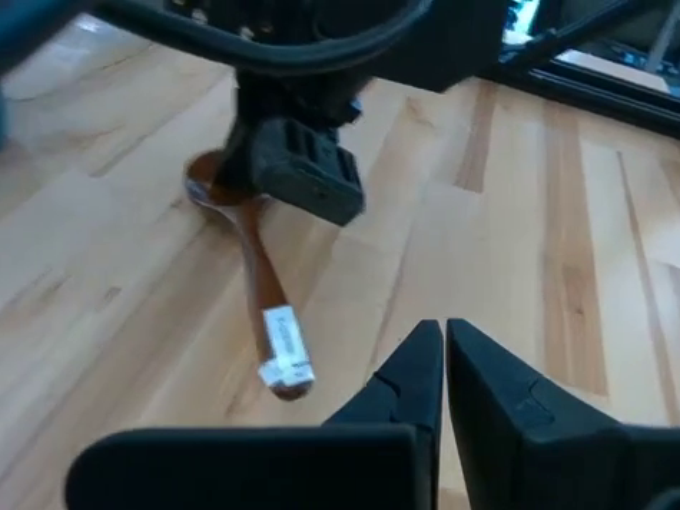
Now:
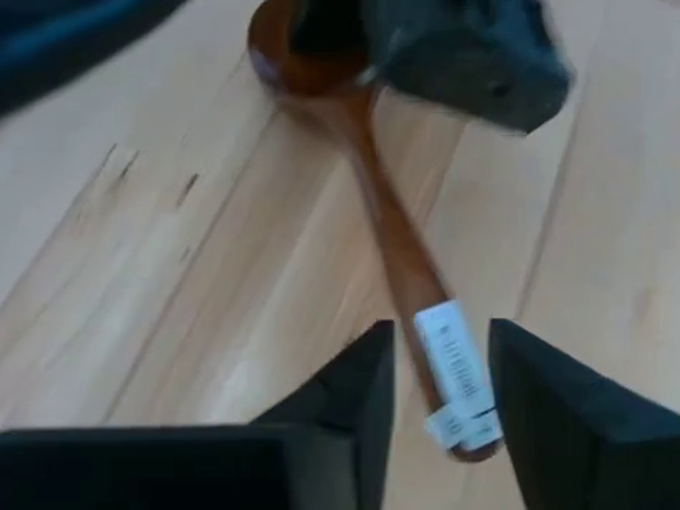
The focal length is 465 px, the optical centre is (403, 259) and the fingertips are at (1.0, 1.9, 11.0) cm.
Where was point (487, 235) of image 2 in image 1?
[344, 326]
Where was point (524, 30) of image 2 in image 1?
[336, 169]
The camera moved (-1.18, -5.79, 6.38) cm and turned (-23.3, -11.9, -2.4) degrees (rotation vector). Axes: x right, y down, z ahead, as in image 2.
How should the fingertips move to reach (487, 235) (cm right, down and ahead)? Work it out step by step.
Same point in image 1: (344, 326)
Lens distortion: small
Without the rotation = (344, 326) rotated by (23.3, 11.9, 2.4) degrees = (443, 132)
Parallax in y = 132 − 235 = -103 px
Pixels from centre = 132 − 259 = -127 px
Depth = (focal length × move down − pixels from centre × move ahead) / parallax = (465 × (-5.79) − (-127) × 6.38) / (-103) = (-2692.35 − (-810.26)) / (-103) = -1882.09 / (-103) = 18.3 cm
Right of the camera = (x − centre x) × depth / focal length = (487 − 403) × 18.3 / 465 = 3.3 cm
Down from the camera = (y − centre y) × depth / focal length = (235 − 259) × 18.3 / 465 = -0.9 cm
Offset = (right, down, depth) − fingertips = (3.3, -0.9, 18.3) − (1.0, 1.9, 11.0) = (2.3, -2.8, 7.3) cm
If I closed now, would that point be between the fingertips? no
